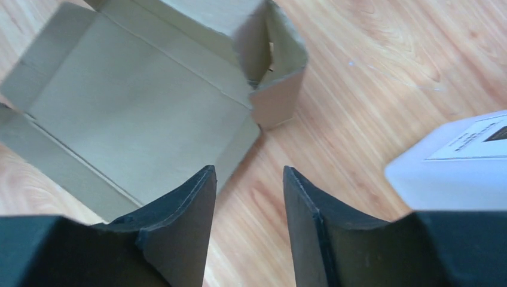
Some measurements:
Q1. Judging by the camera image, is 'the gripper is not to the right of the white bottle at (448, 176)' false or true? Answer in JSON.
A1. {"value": "true"}

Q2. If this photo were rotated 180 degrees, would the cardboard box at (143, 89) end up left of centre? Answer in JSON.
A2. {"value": "no"}

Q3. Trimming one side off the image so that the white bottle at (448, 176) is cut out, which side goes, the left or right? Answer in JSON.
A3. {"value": "right"}

